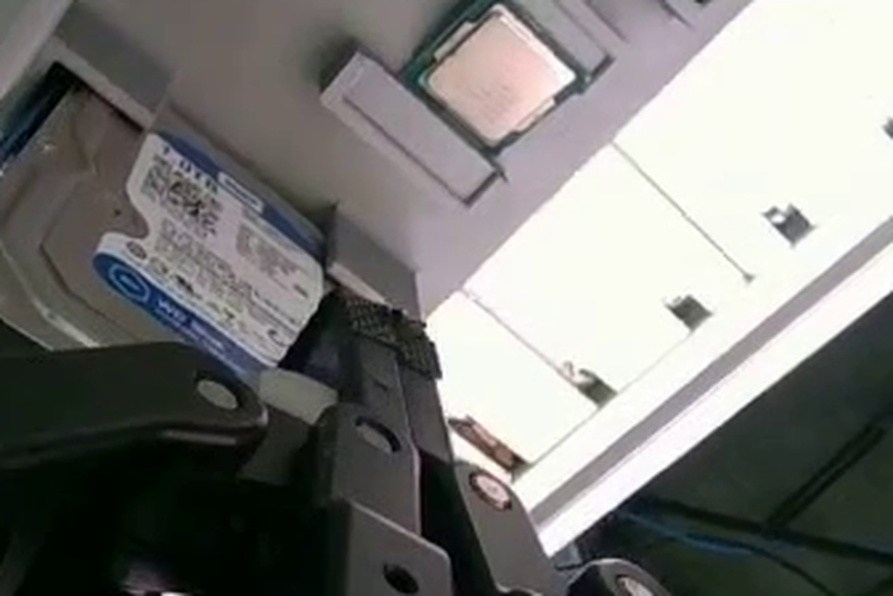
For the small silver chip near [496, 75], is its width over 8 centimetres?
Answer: Nope
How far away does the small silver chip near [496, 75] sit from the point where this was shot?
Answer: 287 millimetres
